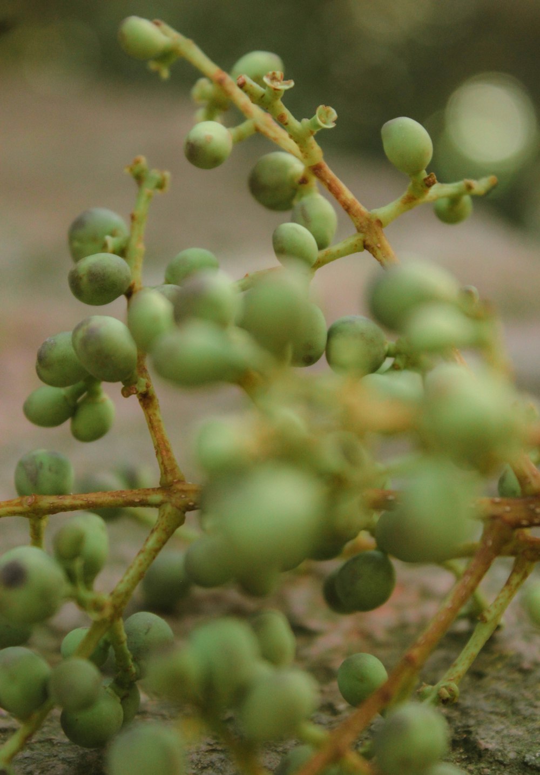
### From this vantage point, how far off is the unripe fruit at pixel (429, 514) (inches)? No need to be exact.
About 5 in.

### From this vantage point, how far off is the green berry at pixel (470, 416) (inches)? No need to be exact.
About 5 in.

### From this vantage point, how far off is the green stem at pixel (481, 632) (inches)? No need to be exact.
About 6 in.

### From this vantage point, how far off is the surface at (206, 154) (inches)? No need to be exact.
About 7 in.

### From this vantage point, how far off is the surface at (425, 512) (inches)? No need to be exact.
About 5 in.

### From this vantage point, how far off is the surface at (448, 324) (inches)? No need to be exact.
About 5 in.

